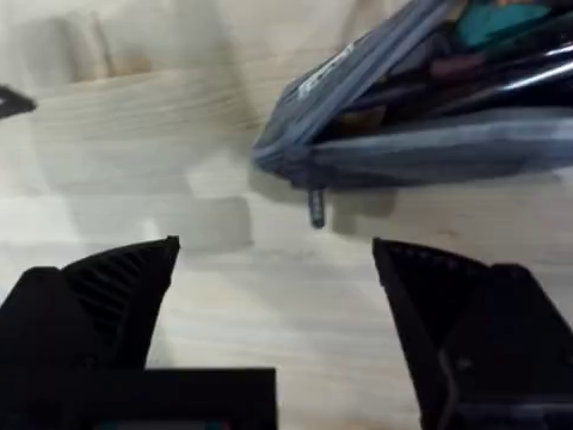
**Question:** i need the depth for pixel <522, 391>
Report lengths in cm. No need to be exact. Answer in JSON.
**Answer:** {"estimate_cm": 10}

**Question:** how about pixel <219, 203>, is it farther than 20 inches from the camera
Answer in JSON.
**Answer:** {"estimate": false}

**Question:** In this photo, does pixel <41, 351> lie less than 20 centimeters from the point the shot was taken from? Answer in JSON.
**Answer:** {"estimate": true}

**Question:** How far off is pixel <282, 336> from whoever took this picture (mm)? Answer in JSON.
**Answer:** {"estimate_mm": 361}

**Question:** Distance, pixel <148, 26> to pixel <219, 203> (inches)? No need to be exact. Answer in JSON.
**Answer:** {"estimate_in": 5}

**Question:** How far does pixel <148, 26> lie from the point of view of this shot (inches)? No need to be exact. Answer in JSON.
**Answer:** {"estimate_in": 12}

